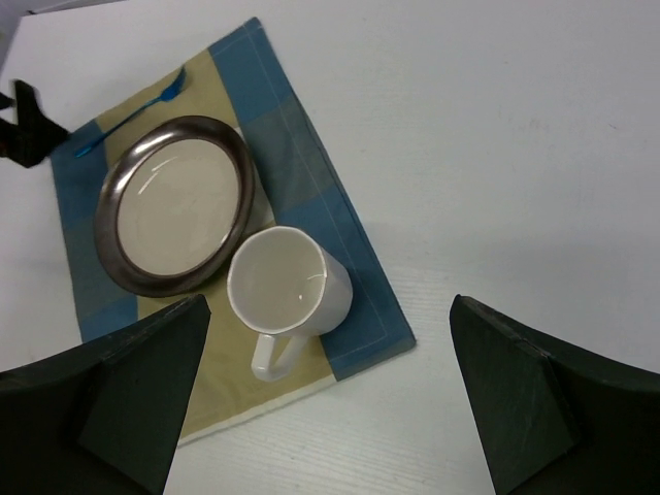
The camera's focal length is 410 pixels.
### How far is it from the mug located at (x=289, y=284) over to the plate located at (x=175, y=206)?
Measured point to point, the mug located at (x=289, y=284) and the plate located at (x=175, y=206) are 199 millimetres apart.

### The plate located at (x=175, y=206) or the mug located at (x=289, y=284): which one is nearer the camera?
The plate located at (x=175, y=206) and the mug located at (x=289, y=284) differ in depth, and the closer of them is the mug.

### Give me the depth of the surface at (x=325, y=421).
The distance between the lens and the surface at (x=325, y=421) is 377 millimetres.

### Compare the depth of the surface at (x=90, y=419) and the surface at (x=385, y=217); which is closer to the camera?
Out of the surface at (x=90, y=419) and the surface at (x=385, y=217), closest to the camera is the surface at (x=90, y=419).

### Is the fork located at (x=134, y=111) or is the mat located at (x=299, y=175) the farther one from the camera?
Between the fork located at (x=134, y=111) and the mat located at (x=299, y=175), the one lying at greater depth is the fork.

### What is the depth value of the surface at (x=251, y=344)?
The depth of the surface at (x=251, y=344) is 417 millimetres.

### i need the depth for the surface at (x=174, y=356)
Measured from the camera, the surface at (x=174, y=356) is 119 millimetres away.

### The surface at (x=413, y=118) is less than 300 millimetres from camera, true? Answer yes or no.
No

